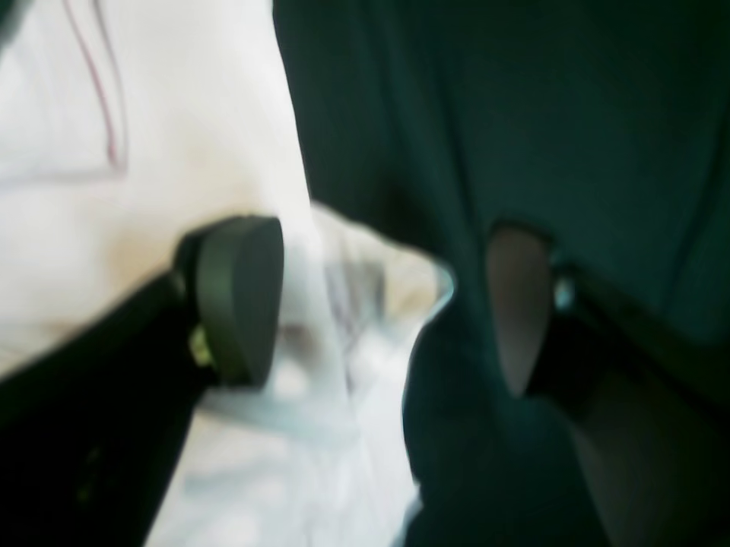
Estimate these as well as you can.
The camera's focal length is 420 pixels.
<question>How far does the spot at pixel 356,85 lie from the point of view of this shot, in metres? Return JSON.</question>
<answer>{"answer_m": 0.199}</answer>
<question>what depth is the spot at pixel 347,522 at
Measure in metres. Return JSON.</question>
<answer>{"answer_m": 0.234}</answer>
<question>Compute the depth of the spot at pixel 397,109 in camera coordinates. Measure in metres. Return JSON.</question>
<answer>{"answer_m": 0.203}</answer>
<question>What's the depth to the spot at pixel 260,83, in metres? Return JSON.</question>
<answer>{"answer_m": 0.192}</answer>
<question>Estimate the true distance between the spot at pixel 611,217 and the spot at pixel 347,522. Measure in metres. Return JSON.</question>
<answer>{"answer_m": 0.226}</answer>
